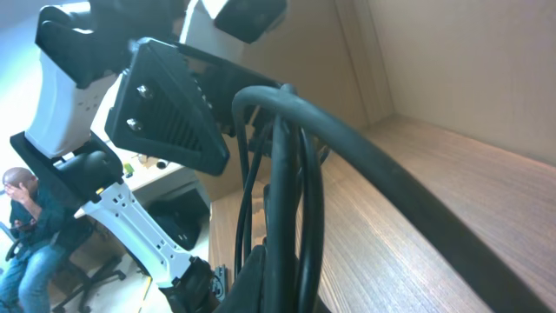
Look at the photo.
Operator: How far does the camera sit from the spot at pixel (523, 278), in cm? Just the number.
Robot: 42.1
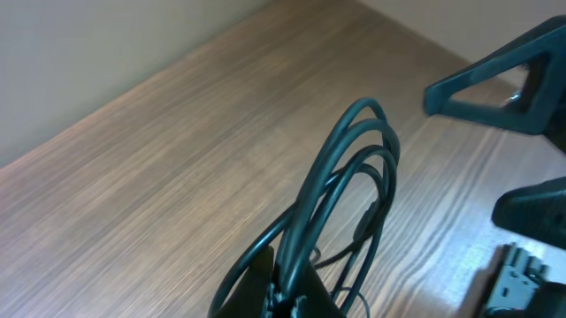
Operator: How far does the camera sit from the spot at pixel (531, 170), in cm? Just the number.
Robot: 56.7
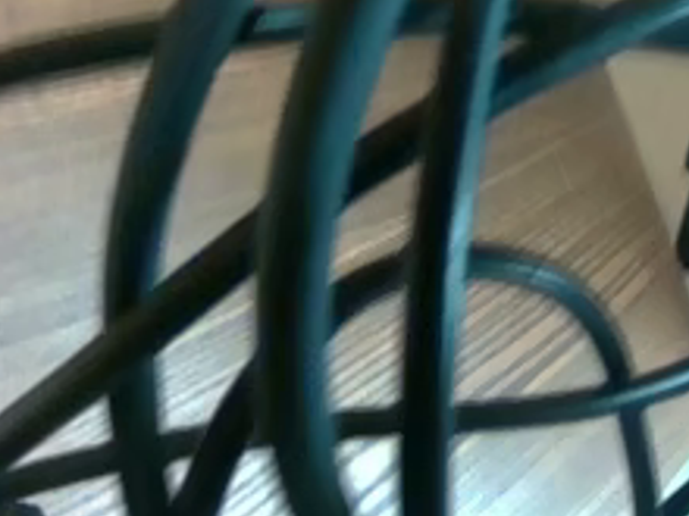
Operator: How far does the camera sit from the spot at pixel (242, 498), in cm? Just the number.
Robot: 53.6
